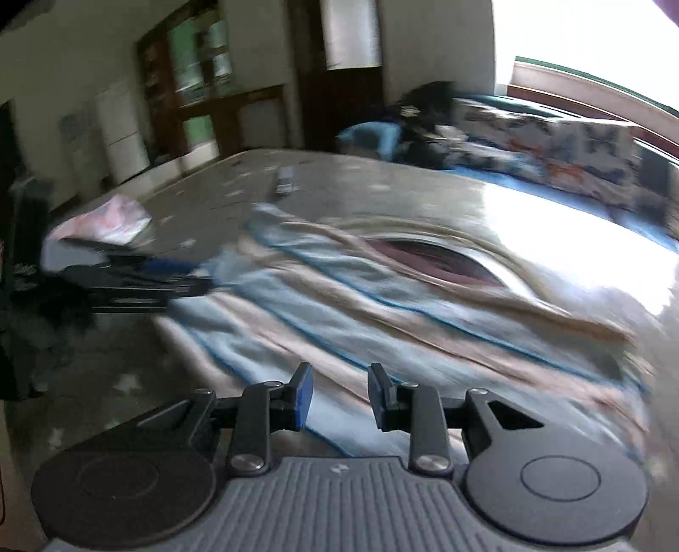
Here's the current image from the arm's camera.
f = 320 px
Find how much deeper the spot at pixel <244, 146> is than the spot at pixel <244, 488> in this image.
Answer: ~2.92 m
closer to camera: the spot at pixel <362, 128> or the spot at pixel <127, 152>?
Answer: The spot at pixel <362, 128>
Can you tell how far the spot at pixel <153, 242> is from the camera?
Answer: ~0.37 m
How far is the spot at pixel <467, 125> to the spot at pixel <244, 146>?
Answer: ~2.37 m
Determine whether the spot at pixel <390, 343> is positioned farther from the camera than the spot at pixel <467, 125>.
Answer: Nope
